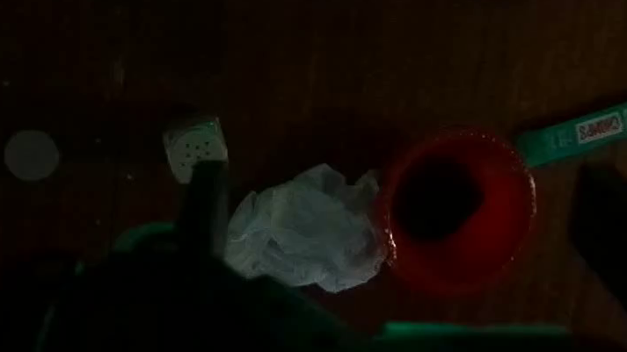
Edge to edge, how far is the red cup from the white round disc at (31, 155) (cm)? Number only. 26.9
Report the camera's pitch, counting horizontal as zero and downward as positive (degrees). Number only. 73
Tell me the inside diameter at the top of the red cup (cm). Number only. 13.4
